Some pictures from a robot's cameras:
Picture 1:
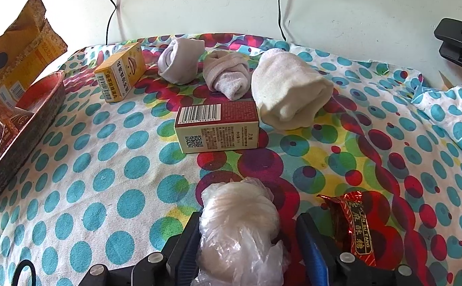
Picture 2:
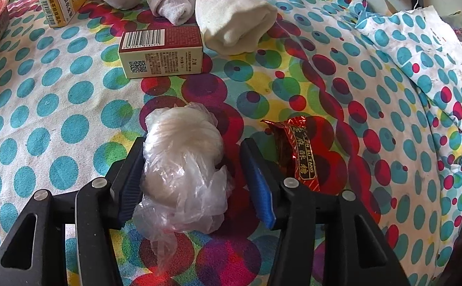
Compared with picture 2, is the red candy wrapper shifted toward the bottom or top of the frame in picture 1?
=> bottom
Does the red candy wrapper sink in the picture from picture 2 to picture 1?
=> yes
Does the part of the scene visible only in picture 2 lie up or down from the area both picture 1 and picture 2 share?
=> down
